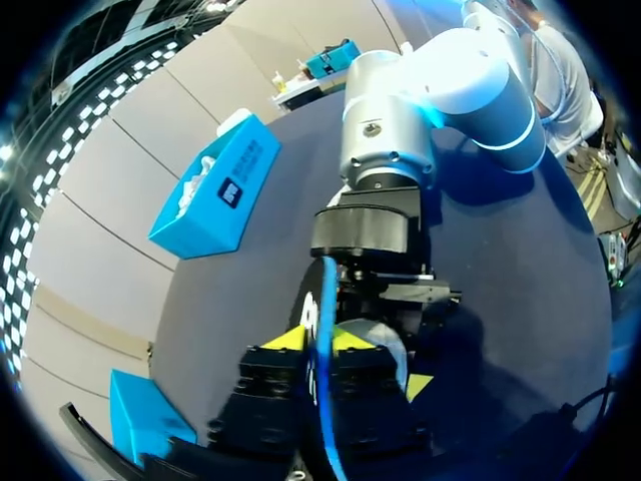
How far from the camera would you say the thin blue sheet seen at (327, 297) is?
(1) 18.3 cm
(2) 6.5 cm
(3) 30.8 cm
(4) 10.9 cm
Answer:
4
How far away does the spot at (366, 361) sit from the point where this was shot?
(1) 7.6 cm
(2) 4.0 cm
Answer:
1
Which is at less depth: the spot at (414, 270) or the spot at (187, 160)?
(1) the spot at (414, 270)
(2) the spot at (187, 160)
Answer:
1
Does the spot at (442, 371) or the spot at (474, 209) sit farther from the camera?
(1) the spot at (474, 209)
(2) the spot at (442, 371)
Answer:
1
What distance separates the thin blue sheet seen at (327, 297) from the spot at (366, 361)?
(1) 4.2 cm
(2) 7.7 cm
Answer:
1
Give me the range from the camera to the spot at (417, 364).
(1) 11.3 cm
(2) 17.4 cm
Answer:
2
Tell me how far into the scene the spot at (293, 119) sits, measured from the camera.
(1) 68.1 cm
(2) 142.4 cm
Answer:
1
